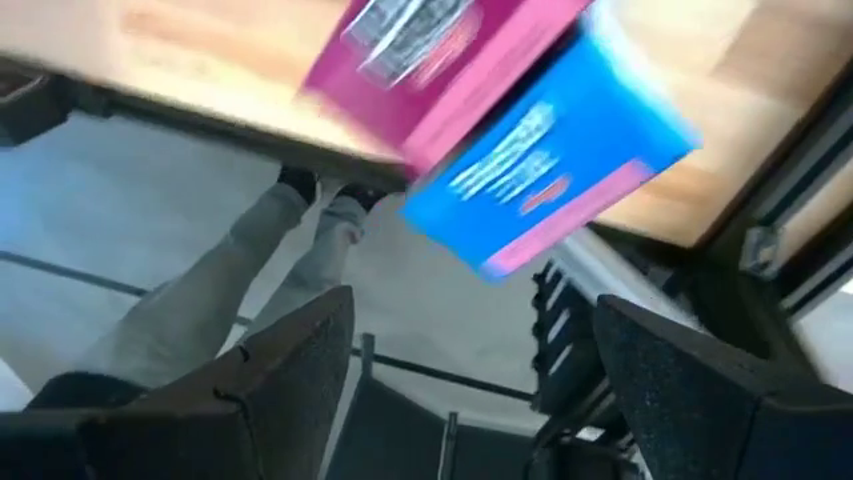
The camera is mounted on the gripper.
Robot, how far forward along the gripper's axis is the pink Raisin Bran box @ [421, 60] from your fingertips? 1.5 centimeters.
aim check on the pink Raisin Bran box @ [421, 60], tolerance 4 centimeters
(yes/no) no
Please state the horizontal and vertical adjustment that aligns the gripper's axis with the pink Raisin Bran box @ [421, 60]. 1.4 centimeters to the left and 6.0 centimeters up.
